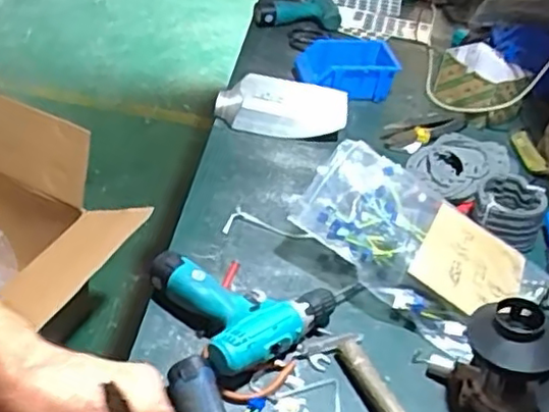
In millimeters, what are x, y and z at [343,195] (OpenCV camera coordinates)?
(107, -17, 1042)

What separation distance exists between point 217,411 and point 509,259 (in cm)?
47.9

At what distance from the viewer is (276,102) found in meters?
1.21

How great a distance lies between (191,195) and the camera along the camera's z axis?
1.05m

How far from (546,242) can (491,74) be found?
381 mm

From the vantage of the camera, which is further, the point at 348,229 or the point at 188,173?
the point at 188,173

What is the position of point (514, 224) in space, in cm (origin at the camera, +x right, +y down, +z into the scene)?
(36.7, 2.8, 104.6)

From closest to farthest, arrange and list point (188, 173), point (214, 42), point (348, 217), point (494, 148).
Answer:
1. point (348, 217)
2. point (494, 148)
3. point (188, 173)
4. point (214, 42)

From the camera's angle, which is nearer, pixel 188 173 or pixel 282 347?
pixel 282 347

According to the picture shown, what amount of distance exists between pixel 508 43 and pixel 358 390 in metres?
1.00

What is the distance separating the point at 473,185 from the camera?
1.15 metres

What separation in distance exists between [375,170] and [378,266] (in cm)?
23.2

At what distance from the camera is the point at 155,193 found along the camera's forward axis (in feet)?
6.76

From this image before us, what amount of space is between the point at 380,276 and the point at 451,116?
1.747 ft

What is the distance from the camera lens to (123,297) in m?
1.87

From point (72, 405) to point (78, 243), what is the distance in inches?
46.37

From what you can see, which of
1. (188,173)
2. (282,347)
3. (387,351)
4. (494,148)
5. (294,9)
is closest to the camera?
(282,347)

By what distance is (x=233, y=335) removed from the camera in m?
0.79

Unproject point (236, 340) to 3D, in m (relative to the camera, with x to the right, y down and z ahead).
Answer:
(-0.044, 0.156, 0.786)

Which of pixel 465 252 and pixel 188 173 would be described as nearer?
pixel 465 252

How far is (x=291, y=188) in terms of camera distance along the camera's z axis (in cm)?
111.0

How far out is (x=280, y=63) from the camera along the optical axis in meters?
1.40

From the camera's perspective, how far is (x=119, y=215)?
1459 millimetres
